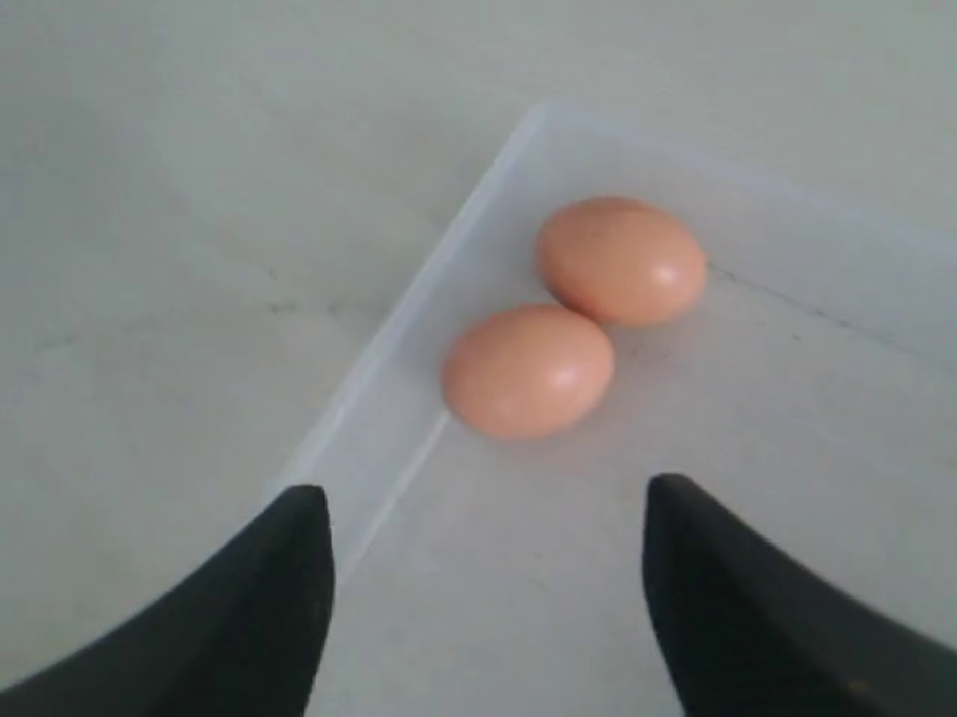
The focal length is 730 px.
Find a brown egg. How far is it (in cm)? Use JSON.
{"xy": [527, 372], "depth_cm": 22.9}
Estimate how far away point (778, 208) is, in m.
0.270
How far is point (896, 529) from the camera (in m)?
0.219
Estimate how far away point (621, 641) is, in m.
0.230
